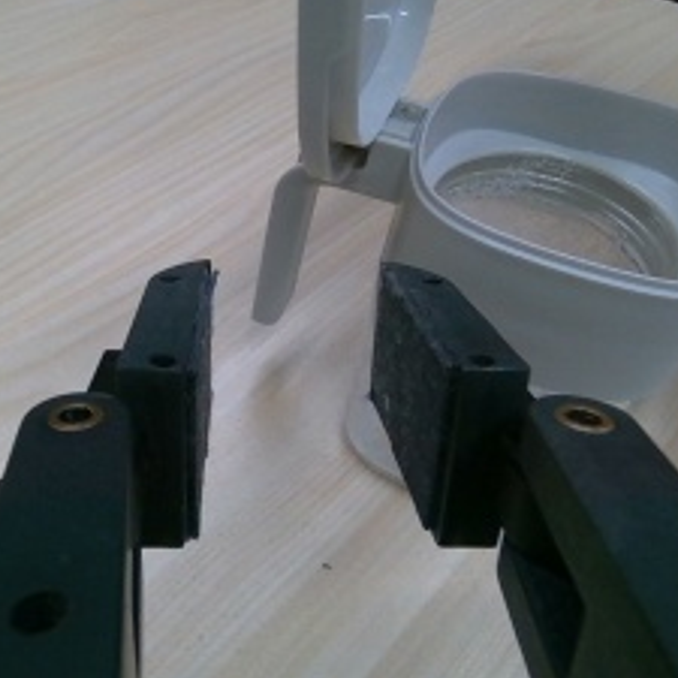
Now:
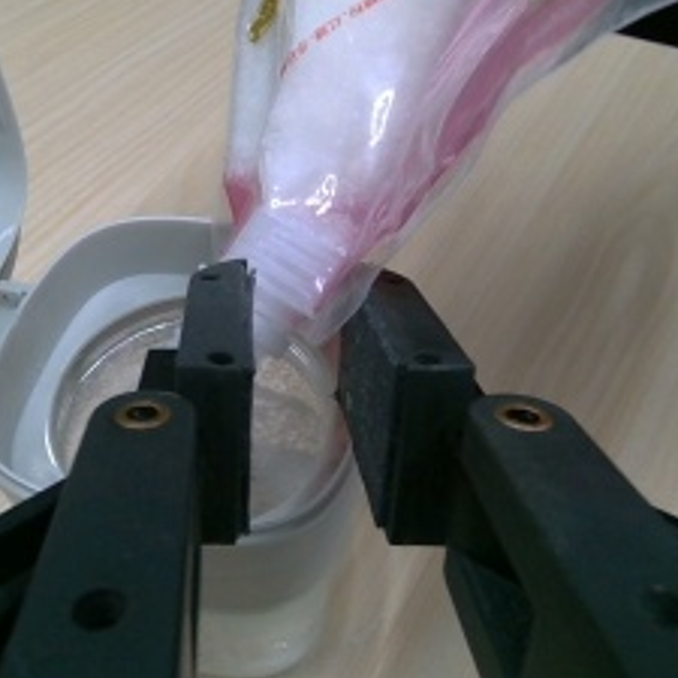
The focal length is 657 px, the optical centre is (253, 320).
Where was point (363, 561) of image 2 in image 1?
hidden
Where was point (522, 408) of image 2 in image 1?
on the gripper
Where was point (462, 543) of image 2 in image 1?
on the gripper
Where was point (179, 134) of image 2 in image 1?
hidden
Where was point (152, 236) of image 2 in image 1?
[519, 89]
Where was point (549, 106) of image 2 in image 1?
out of view
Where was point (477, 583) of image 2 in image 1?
on the gripper
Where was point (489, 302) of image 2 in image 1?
out of view
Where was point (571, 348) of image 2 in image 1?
out of view
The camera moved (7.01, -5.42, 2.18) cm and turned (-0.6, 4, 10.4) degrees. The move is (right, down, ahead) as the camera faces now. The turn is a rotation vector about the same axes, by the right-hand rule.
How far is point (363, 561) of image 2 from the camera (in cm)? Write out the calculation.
Match in image 1: hidden, so can't triangulate
Depth by eye: about 20.4 cm
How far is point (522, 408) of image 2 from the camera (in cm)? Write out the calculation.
Match in image 1: it moves with the camera, so can't triangulate
Depth by eye: about 7.8 cm
